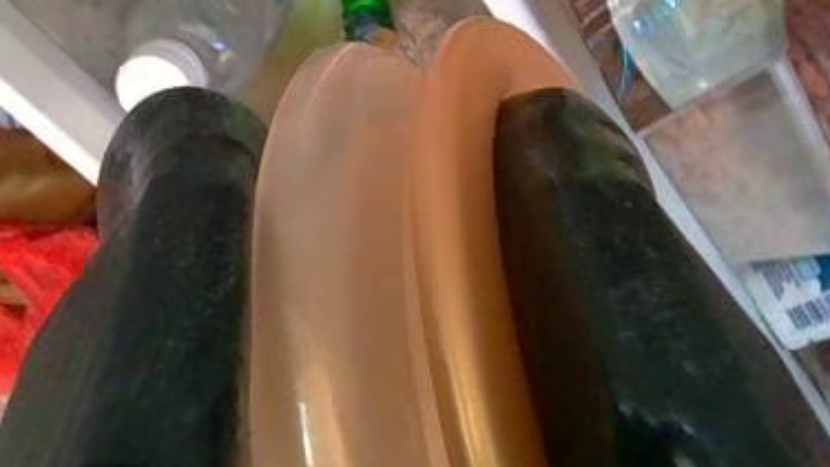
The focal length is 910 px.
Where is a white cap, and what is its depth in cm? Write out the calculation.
Location: (160, 63)
Endpoints: (117, 82), (197, 57)
Apparent span = sqrt((197 - 117)**2 + (82 - 57)**2) = 84 px
Real span ~ 3.2 cm
Distance = focal length * real span / apparent span = 910 * 3.2 / 84 = 34.7 cm
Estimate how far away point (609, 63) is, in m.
0.237
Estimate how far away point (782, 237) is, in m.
0.324
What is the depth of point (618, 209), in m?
0.071
